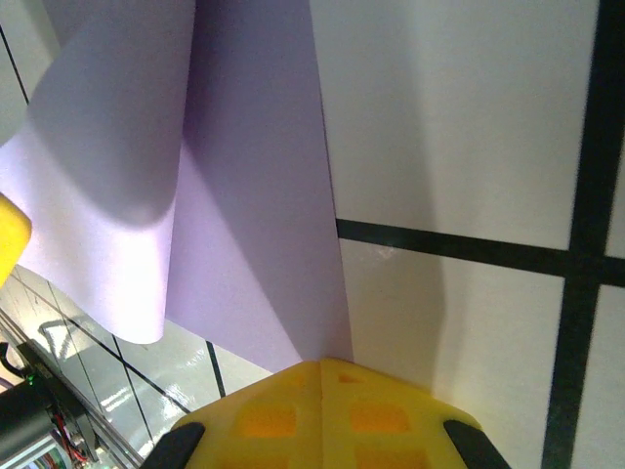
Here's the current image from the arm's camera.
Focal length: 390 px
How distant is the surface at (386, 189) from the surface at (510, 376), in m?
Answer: 0.036
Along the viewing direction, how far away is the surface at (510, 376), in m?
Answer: 0.062
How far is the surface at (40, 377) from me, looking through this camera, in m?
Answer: 0.423
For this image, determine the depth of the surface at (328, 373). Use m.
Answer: 0.081
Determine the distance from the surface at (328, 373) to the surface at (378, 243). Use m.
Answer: 0.031
